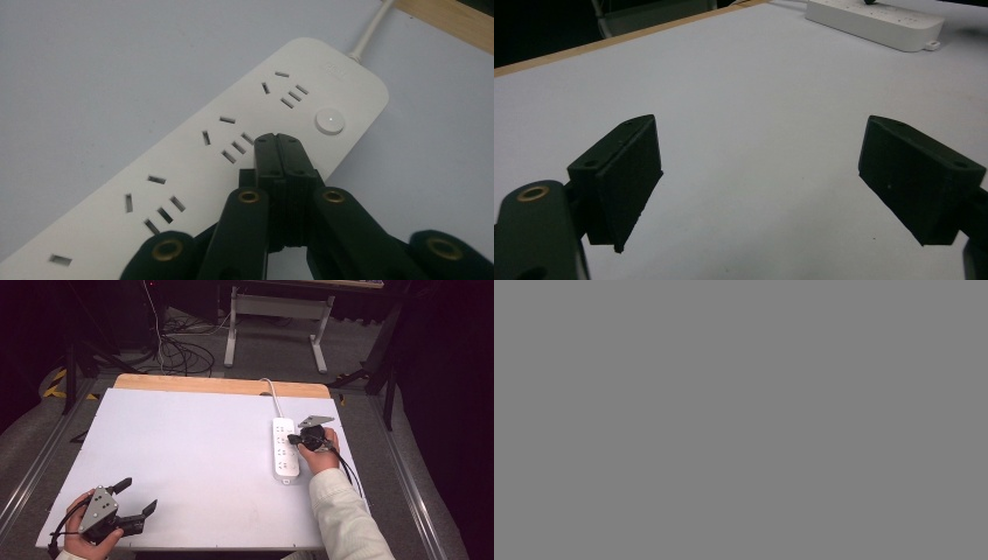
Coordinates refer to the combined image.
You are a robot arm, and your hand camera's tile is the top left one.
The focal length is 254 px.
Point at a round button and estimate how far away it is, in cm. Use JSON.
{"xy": [330, 121], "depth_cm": 12.4}
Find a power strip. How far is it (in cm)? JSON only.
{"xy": [233, 158], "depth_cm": 11.3}
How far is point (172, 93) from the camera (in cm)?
16.6
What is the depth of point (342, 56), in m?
0.149
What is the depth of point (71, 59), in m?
0.175
